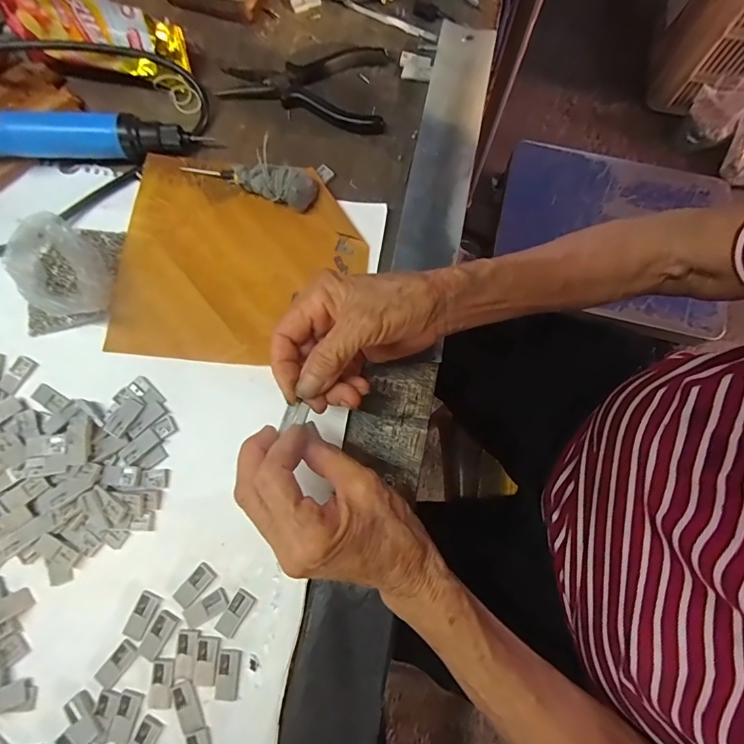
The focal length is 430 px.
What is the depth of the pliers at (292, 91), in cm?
39.1
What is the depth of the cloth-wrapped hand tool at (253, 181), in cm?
35.8
